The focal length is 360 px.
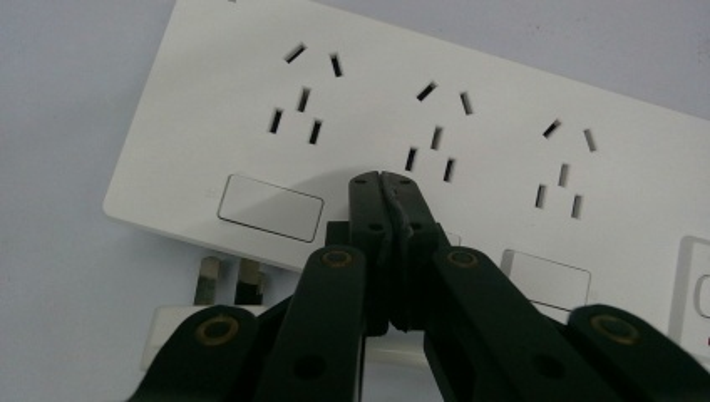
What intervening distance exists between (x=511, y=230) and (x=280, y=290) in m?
0.081

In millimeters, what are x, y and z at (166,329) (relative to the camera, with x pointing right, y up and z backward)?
(-49, -33, -94)

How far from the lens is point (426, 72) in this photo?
0.119 metres

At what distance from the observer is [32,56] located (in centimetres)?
13.3

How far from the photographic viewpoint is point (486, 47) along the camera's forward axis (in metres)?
0.149

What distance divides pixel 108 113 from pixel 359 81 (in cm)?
9.4

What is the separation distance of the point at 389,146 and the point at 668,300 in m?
0.103

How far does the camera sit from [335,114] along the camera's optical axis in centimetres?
11.5

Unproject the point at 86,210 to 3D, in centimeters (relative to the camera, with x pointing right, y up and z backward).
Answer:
(-9.6, -0.3, -12.9)

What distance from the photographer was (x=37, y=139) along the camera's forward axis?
13.0 centimetres

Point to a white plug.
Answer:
(174, 322)

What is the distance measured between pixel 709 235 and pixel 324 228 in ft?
0.419

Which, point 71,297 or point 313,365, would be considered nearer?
point 313,365

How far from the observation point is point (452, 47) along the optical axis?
12.1cm

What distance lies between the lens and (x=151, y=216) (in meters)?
0.107

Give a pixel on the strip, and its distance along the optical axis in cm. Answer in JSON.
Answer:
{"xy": [504, 101], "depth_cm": 12.0}

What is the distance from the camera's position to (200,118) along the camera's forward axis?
0.112 m

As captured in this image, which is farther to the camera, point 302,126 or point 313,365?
point 302,126
